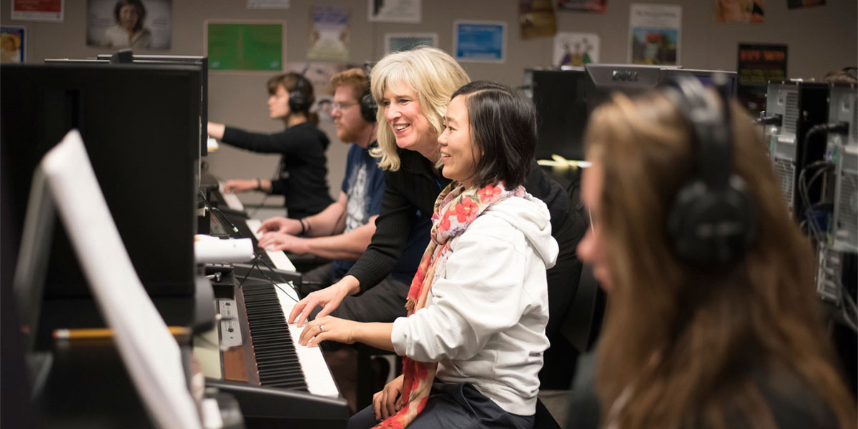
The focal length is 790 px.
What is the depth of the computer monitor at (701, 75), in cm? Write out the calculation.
Opposite edges: (659, 73), (737, 84)
Real size ≈ 19.9 cm
Size in pixels = √((737 - 659)² + (84 - 73)²) = 79 px
Depth = focal length · real size / size in pixels = 790 · 19.9 / 79 = 199.0 cm
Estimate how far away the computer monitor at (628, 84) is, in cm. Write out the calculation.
Opposite edges: (587, 87), (657, 82)
Real size ≈ 20.3 cm
Size in pixels = √((657 - 587)² + (87 - 82)²) = 70 px
Depth = focal length · real size / size in pixels = 790 · 20.3 / 70 = 229.1 cm
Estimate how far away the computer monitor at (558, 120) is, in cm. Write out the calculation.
Opposite edges: (568, 69), (568, 159)
Real size ≈ 36.0 cm
Size in pixels = 159 - 69 = 90 px
Depth = focal length · real size / size in pixels = 790 · 36.0 / 90 = 316.0 cm
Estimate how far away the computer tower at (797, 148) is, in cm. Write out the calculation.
Opposite edges: (805, 81), (795, 213)
Real size ≈ 28.1 cm
Size in pixels = √((805 - 795)² + (213 - 81)²) = 132 px
Depth = focal length · real size / size in pixels = 790 · 28.1 / 132 = 168.2 cm
